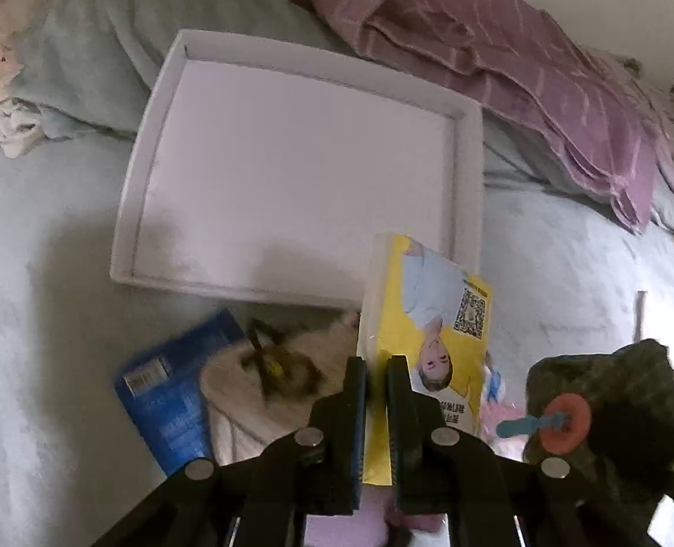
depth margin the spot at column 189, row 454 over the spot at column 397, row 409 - 93 mm.
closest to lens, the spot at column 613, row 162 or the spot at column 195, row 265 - The spot at column 195, row 265.
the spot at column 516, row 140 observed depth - 330 mm.
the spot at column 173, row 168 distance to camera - 244 mm.
